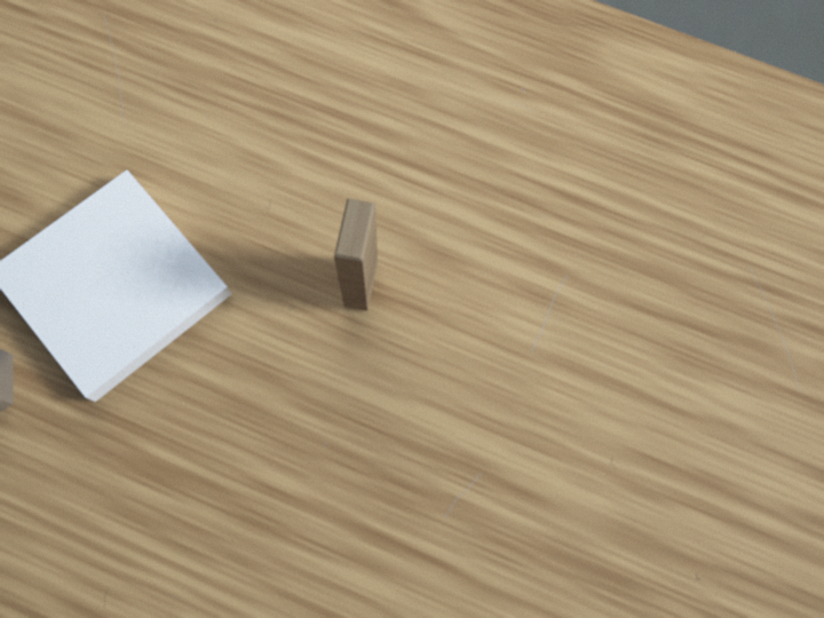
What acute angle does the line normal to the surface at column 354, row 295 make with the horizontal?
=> approx. 0°
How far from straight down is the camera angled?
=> approx. 16°
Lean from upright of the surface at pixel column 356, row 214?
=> approx. 90°
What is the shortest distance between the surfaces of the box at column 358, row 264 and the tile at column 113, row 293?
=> approx. 4.3 cm
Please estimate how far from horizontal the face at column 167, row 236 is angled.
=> approx. 0°
